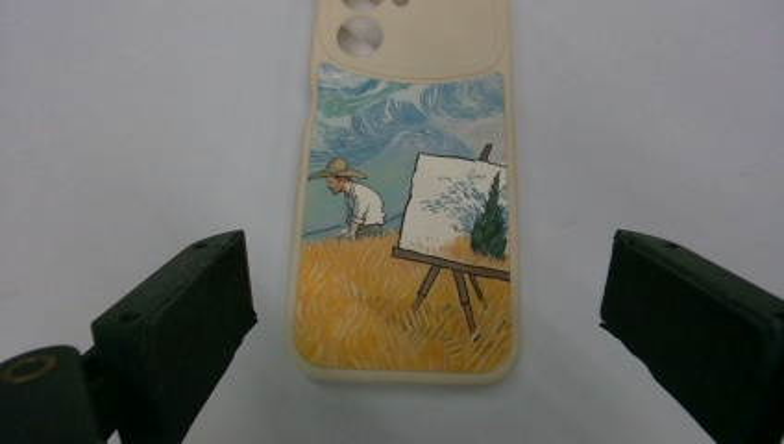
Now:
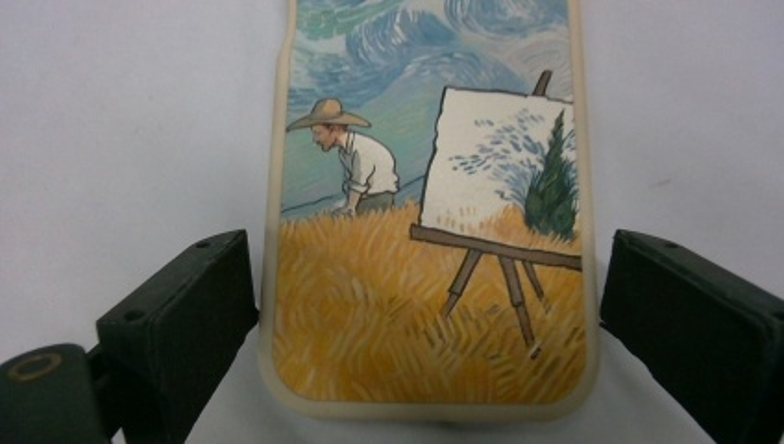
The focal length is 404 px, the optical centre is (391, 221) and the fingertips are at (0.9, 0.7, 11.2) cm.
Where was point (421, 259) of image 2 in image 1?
[399, 271]
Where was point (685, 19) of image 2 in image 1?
[589, 109]
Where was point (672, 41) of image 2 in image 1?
[580, 124]
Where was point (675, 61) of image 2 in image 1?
[582, 138]
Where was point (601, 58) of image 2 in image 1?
[530, 135]
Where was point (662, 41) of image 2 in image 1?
[573, 124]
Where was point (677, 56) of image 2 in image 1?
[584, 135]
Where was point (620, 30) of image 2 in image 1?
[543, 116]
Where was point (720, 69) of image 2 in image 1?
[614, 144]
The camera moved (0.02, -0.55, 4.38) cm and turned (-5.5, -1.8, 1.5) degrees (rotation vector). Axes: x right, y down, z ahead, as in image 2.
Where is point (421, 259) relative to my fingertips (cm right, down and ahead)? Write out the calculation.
In image 1: (399, 271)
Lens distortion: small
With the camera's turn undone = (399, 271) rotated by (5.5, 1.8, -1.5) degrees = (412, 232)
Disparity in y = 232 − 259 = -27 px
Pixels from centre = 232 − 221 = 11 px
Depth = (focal length × move down − pixels from centre × move ahead) ÷ disparity = (404 × (-0.55) − 11 × 4.38) ÷ (-27) = (-222.2 − 48.18) ÷ (-27) = -270.38 ÷ (-27) = 10.0 cm
Right of the camera = (x − centre x) × depth ÷ focal length = (421 − 391) × 10.0 ÷ 404 = 0.7 cm
Down from the camera = (y − centre y) × depth ÷ focal length = (259 − 221) × 10.0 ÷ 404 = 0.9 cm
Offset = (right, down, depth) − fingertips = (0.7, 0.9, 10.0) − (0.9, 0.7, 11.2) = (-0.2, 0.2, -1.2) cm
Between the fingers? yes
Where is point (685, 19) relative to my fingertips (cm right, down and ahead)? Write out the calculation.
In image 1: (589, 109)
Lens distortion: small
With the camera's turn undone = (589, 109) rotated by (5.5, 1.8, -1.5) degrees = (608, 58)
Disparity in x = 608 − 685 = -77 px
Pixels from centre = 608 − 391 = 217 px
Depth = (focal length × move right − pixels from centre × move ahead) ÷ disparity = (404 × 0.02 − 217 × 4.38) ÷ (-77) = (8.08 − 950.46) ÷ (-77) = -942.38 ÷ (-77) = 12.2 cm
Right of the camera ≈ 9.0 cm
Down from the camera ≈ -6.2 cm
Offset = (right, down, depth) − fingertips = (9.0, -6.2, 12.2) − (0.9, 0.7, 11.2) = (8.1, -6.9, 1.0) cm
Between the fingers? no
